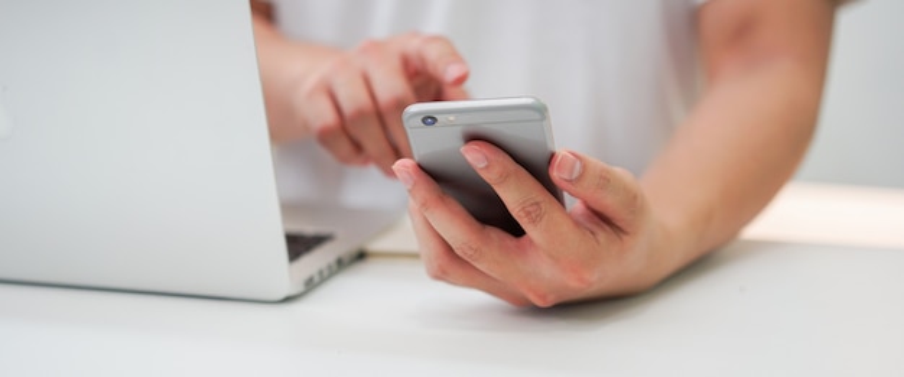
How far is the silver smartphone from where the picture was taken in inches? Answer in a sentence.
Its depth is about 24.8 inches.
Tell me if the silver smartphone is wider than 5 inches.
no
